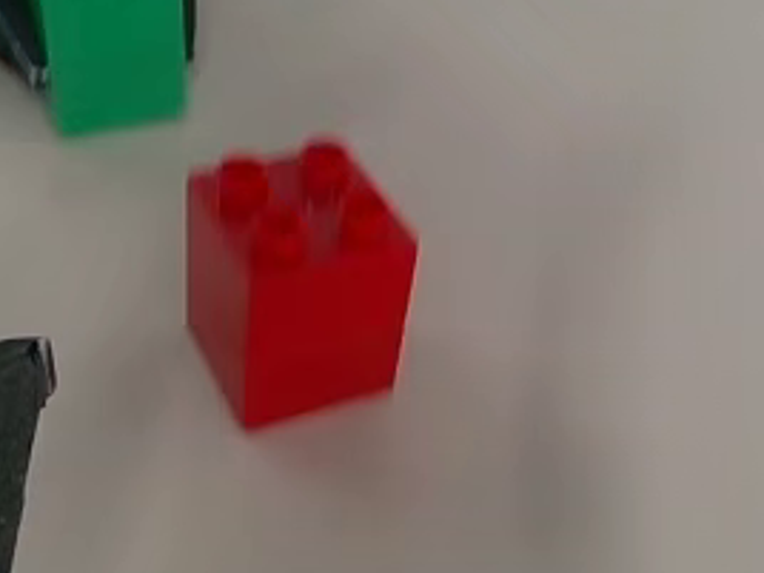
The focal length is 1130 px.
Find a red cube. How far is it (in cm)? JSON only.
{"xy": [300, 252], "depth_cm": 18.7}
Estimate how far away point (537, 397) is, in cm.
21.9
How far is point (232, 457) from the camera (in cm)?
19.9
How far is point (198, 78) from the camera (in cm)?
28.7
